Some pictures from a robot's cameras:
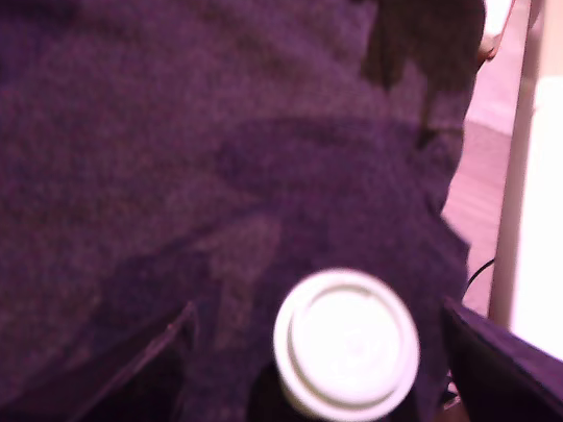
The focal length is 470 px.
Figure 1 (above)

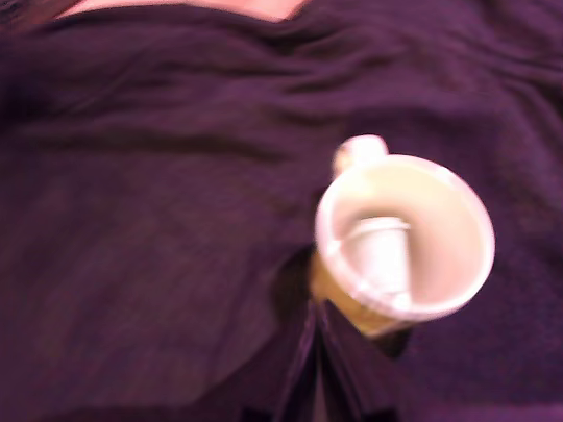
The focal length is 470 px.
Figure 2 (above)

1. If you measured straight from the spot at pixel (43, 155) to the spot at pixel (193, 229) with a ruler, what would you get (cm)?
10.9 centimetres.
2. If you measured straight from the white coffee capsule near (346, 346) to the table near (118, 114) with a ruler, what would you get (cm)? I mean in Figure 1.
12.9 centimetres.
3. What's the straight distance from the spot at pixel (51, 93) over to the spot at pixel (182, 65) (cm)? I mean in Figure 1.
5.2 centimetres.
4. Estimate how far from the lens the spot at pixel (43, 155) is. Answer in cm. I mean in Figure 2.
30.8 centimetres.
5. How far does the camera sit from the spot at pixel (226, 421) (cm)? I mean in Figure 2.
5.5 centimetres.
